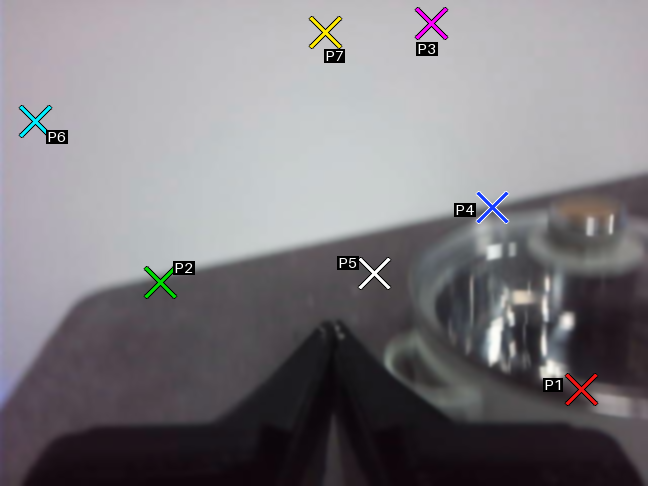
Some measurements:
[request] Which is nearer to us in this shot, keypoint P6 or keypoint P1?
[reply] keypoint P1
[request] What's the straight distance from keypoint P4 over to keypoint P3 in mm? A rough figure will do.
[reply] 346
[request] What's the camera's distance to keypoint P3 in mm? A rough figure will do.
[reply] 731
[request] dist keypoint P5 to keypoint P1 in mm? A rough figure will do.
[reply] 462
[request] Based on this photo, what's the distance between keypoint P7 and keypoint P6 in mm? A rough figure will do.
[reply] 450
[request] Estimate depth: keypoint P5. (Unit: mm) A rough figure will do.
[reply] 691
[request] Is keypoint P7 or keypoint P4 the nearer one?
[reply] keypoint P7
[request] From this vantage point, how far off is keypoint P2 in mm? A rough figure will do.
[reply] 781
